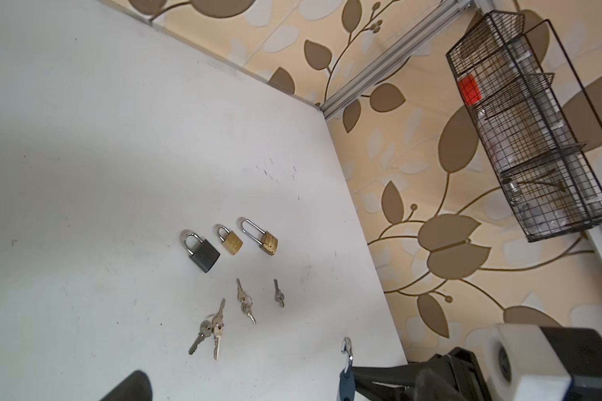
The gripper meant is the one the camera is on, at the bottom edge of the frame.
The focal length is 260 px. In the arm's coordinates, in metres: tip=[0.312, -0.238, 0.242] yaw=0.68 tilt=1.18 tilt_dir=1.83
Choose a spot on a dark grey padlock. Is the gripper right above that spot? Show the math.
Dark grey padlock: pixel (205, 254)
Where the gripper would land: (99, 400)
Offset right in the picture ≈ 0.067 m
Offset up in the picture ≈ 0.151 m
Picture right, in the arm's axes = (cos(yaw), sin(yaw)) = (cos(0.68), sin(0.68)) = (0.778, 0.629)
Picture up, in the arm's axes = (-sin(yaw), cos(yaw)) = (-0.629, 0.778)
Move = offset right * picture right + offset up * picture up = 0.067 * (0.778, 0.629) + 0.151 * (-0.629, 0.778) = (-0.043, 0.160) m
Goal = tip + move = (0.312, -0.238) + (-0.043, 0.160) = (0.269, -0.078) m
Length of the move = sqrt((-0.043)^2 + 0.160^2) = 0.166 m
Lined up (within 0.02 m)? 0.166 >= 0.02, so no
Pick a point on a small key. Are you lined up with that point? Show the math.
Small key: pixel (205, 328)
Where the gripper would land: (99, 400)
Offset right in the picture ≈ 0.089 m
Offset up in the picture ≈ 0.070 m
Picture right, in the arm's axes = (cos(yaw), sin(yaw)) = (cos(0.68), sin(0.68)) = (0.778, 0.629)
Picture up, in the arm's axes = (-sin(yaw), cos(yaw)) = (-0.629, 0.778)
Move = offset right * picture right + offset up * picture up = 0.089 * (0.778, 0.629) + 0.070 * (-0.629, 0.778) = (0.025, 0.110) m
Goal = tip + move = (0.312, -0.238) + (0.025, 0.110) = (0.337, -0.128) m
Length of the move = sqrt(0.025^2 + 0.110^2) = 0.113 m
Lined up (within 0.02 m)? 0.113 >= 0.02, so no
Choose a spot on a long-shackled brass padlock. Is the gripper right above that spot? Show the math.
Long-shackled brass padlock: pixel (268, 243)
Where the gripper would land: (99, 400)
Offset right in the picture ≈ 0.170 m
Offset up in the picture ≈ 0.205 m
Picture right, in the arm's axes = (cos(yaw), sin(yaw)) = (cos(0.68), sin(0.68)) = (0.778, 0.629)
Picture up, in the arm's axes = (-sin(yaw), cos(yaw)) = (-0.629, 0.778)
Move = offset right * picture right + offset up * picture up = 0.170 * (0.778, 0.629) + 0.205 * (-0.629, 0.778) = (0.003, 0.266) m
Goal = tip + move = (0.312, -0.238) + (0.003, 0.266) = (0.315, 0.028) m
Length of the move = sqrt(0.003^2 + 0.266^2) = 0.266 m
Lined up (within 0.02 m)? 0.266 >= 0.02, so no
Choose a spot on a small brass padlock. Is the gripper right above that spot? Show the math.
Small brass padlock: pixel (231, 241)
Where the gripper would land: (99, 400)
Offset right in the picture ≈ 0.103 m
Offset up in the picture ≈ 0.183 m
Picture right, in the arm's axes = (cos(yaw), sin(yaw)) = (cos(0.68), sin(0.68)) = (0.778, 0.629)
Picture up, in the arm's axes = (-sin(yaw), cos(yaw)) = (-0.629, 0.778)
Move = offset right * picture right + offset up * picture up = 0.103 * (0.778, 0.629) + 0.183 * (-0.629, 0.778) = (-0.035, 0.207) m
Goal = tip + move = (0.312, -0.238) + (-0.035, 0.207) = (0.277, -0.031) m
Length of the move = sqrt((-0.035)^2 + 0.207^2) = 0.210 m
Lined up (within 0.02 m)? 0.210 >= 0.02, so no
